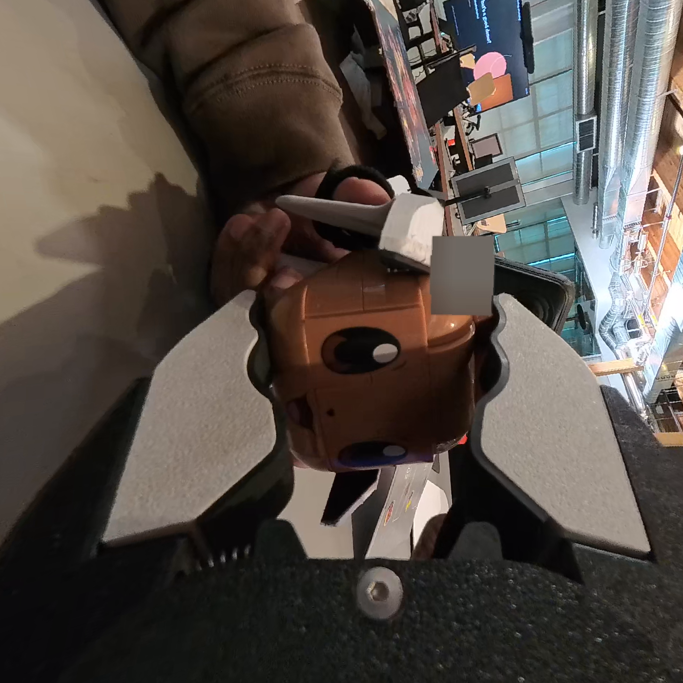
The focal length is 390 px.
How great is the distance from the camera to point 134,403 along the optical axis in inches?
3.41

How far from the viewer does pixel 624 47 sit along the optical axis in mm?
3941

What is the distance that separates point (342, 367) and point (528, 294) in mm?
147

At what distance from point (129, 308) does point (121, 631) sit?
154 millimetres

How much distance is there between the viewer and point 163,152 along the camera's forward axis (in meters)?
0.21

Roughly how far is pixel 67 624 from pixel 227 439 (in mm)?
31

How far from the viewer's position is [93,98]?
0.18m

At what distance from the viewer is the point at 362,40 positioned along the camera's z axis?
0.49 m

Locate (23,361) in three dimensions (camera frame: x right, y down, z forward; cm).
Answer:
(-10.5, 0.6, 14.4)

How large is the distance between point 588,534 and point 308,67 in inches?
9.67

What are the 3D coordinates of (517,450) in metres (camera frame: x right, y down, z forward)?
(0.033, 0.020, 0.072)

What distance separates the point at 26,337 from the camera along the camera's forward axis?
0.15 metres

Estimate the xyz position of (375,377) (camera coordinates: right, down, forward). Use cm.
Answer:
(1.0, 1.0, 11.1)

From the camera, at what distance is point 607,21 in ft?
13.27

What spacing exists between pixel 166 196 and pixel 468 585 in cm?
22.0

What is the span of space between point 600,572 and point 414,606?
0.093 ft

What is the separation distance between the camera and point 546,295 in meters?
0.20

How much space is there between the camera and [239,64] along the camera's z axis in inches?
8.13
